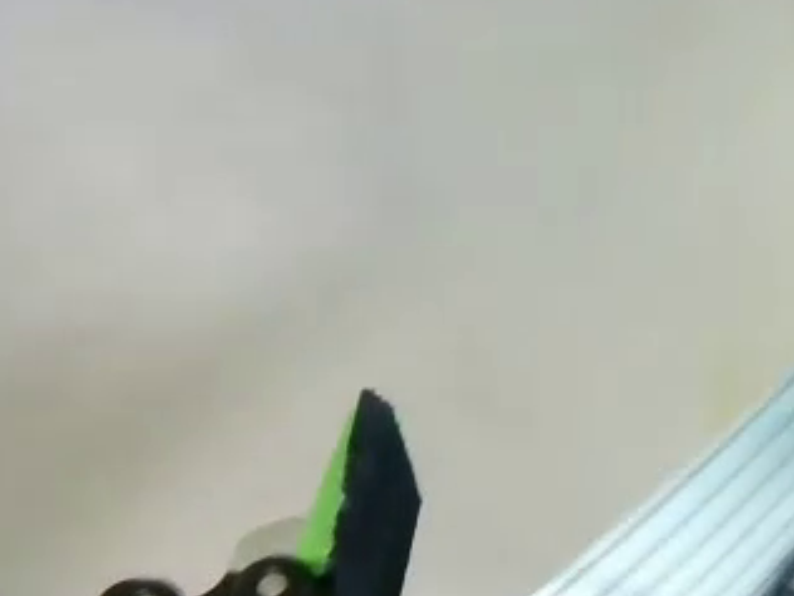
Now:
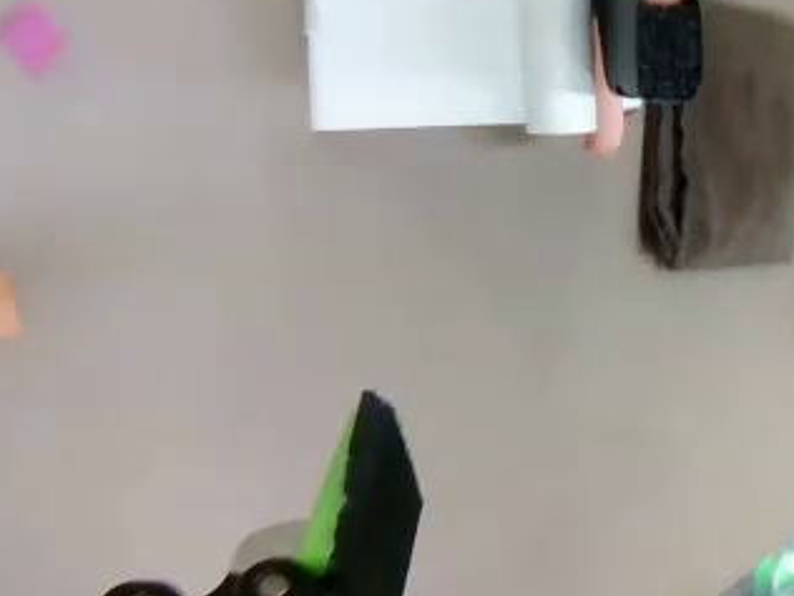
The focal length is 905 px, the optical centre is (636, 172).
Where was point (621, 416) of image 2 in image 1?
[541, 164]
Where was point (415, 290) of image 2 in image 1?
[126, 79]
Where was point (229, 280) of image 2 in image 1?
out of view
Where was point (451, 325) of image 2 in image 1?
[197, 110]
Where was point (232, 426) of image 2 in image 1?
out of view
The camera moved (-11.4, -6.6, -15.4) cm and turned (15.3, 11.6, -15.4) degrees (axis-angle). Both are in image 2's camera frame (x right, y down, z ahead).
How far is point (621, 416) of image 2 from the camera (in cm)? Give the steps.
Match in image 1: (541, 164)
Lens distortion: small
Without the rotation = (541, 164) rotated by (-15.3, -11.6, 15.4) degrees = (316, 360)
Parallax in x = 316 - 621 = -305 px
Pixels from centre = 316 - 636 = -320 px
Depth = (focal length · move right - pixels from centre · move ahead) / parallax = (905 · (-11.4) - (-320) · (-15.4)) / (-305) = (-10317 - 4928) / (-305) = -15245 / (-305) = 50.0 cm
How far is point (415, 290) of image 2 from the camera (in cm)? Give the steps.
Match in image 1: (126, 79)
Lens distortion: too large to triangulate
Depth by eye ≈ 38.4 cm
